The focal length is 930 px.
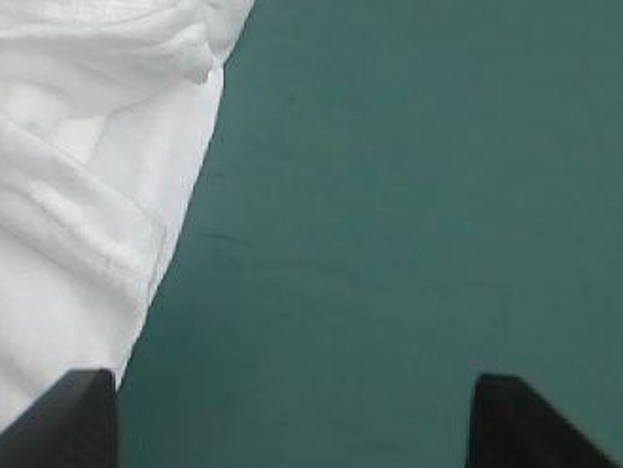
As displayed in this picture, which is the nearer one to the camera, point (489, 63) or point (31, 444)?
point (31, 444)

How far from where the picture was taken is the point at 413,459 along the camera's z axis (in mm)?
335

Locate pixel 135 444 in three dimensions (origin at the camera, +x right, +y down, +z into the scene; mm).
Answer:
(-58, 70, 312)

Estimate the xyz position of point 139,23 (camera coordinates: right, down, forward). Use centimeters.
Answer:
(-5.6, -6.9, 30.1)

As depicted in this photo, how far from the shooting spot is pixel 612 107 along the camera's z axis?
36.1cm

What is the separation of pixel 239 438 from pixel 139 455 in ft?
0.11

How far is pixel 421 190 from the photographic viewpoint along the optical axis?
341 mm

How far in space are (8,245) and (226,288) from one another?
0.07 metres

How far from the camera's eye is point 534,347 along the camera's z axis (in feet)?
1.14

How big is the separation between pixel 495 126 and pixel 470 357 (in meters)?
0.09

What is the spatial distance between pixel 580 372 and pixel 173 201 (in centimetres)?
16.3

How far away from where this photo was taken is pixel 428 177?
342 millimetres

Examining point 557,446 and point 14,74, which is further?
point 14,74

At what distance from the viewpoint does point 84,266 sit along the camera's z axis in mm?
308

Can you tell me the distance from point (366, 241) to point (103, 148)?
9.8 centimetres

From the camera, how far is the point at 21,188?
0.30 metres

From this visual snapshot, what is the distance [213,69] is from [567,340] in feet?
0.54

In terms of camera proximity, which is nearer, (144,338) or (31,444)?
(31,444)

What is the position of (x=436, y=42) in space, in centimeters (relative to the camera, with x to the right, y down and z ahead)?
(4.6, -7.1, 34.5)

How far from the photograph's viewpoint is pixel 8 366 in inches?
11.87

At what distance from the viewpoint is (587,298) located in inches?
13.96
